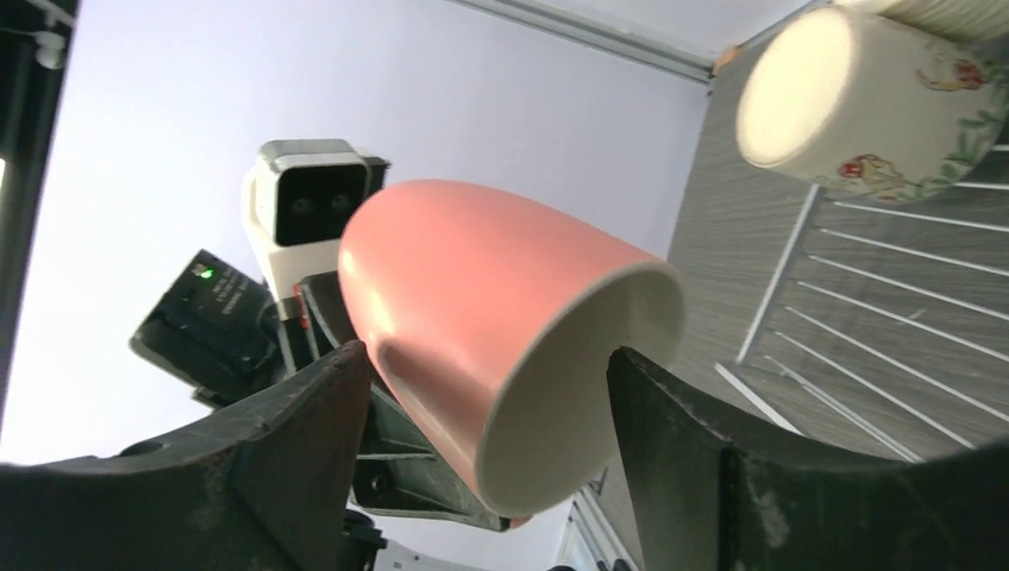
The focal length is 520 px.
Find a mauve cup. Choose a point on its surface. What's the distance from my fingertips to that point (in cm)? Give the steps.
Where the fingertips would meet: pixel (487, 354), depth: about 14.9 cm
Mauve cup: pixel (499, 296), depth: about 11.6 cm
Ahead = object depth - fingertip depth = 11.6 - 14.9 = -3.3 cm
Right of the fingertips: about 0.3 cm
Down from the fingertips: about -1.7 cm
Straight-line distance = sqrt(ahead^2 + right^2 + down^2) = sqrt((-3.3)^2 + 0.3^2 + (-1.7)^2) = 3.7 cm
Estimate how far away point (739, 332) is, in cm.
57.3
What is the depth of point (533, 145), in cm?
83.6
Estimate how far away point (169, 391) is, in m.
0.800
